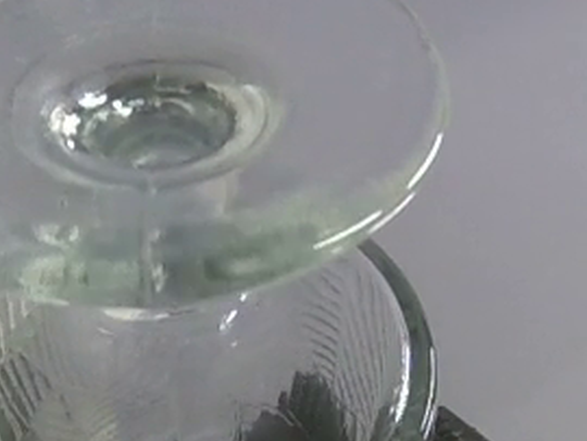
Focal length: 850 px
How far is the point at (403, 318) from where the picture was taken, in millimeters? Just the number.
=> 117
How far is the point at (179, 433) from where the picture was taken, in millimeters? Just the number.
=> 107
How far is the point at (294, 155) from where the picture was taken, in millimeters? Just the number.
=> 79
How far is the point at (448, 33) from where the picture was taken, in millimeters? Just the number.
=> 784
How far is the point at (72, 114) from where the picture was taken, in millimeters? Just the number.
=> 83
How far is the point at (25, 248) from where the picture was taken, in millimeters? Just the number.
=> 70
